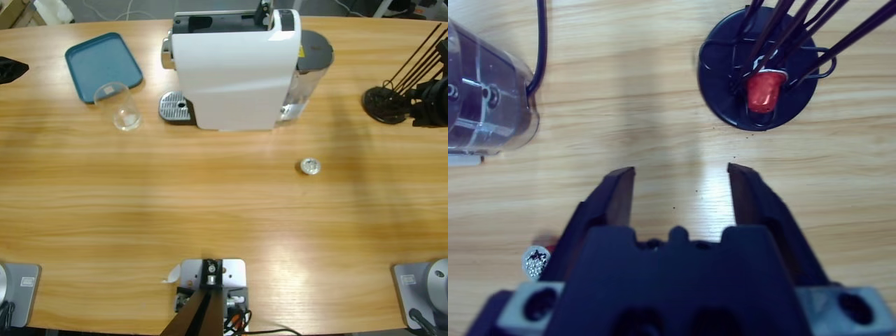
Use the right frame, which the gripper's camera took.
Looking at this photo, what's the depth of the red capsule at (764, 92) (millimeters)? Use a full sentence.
From the viewpoint of this photo, the red capsule at (764, 92) is 160 mm away.
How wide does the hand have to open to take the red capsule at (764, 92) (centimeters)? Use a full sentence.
The span of the red capsule at (764, 92) from edge to edge is 2.6 cm.
